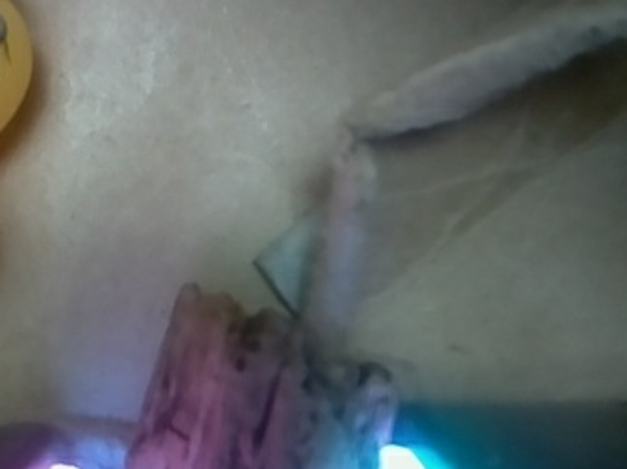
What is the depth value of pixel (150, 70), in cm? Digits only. 6
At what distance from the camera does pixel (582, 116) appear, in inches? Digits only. 3
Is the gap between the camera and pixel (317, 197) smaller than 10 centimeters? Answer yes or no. yes
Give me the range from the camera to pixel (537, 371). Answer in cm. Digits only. 7
